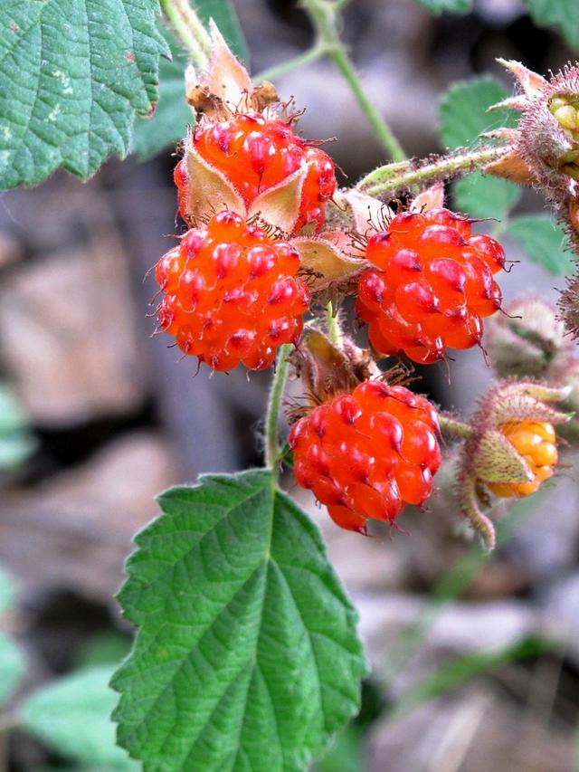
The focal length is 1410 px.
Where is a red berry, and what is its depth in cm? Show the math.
Pixel: (262, 161)
Edge pixels: (194, 139), (335, 185)
Size in the image = sqrt((335 - 194)^2 + (185 - 139)^2) = 148 px
Real size: about 1.4 cm
Depth = focal length * real size / size in the image = 1410 * 1.4 / 148 = 13.3 cm
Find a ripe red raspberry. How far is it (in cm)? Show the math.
Pixel: (231, 293)
Edge pixels: (185, 233), (274, 357)
Size in the image = sqrt((274 - 185)^2 + (357 - 233)^2) = 153 px
Real size: about 1.4 cm
Depth = focal length * real size / size in the image = 1410 * 1.4 / 153 = 12.9 cm
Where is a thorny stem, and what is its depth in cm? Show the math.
Pixel: (428, 172)
Edge pixels: (357, 186), (509, 150)
Size in the image = sqrt((509 - 357)^2 + (186 - 150)^2) = 156 px
Real size: about 1.5 cm
Depth = focal length * real size / size in the image = 1410 * 1.5 / 156 = 13.6 cm
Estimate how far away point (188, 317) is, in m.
0.128
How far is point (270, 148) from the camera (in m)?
0.134
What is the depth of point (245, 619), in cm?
16.5
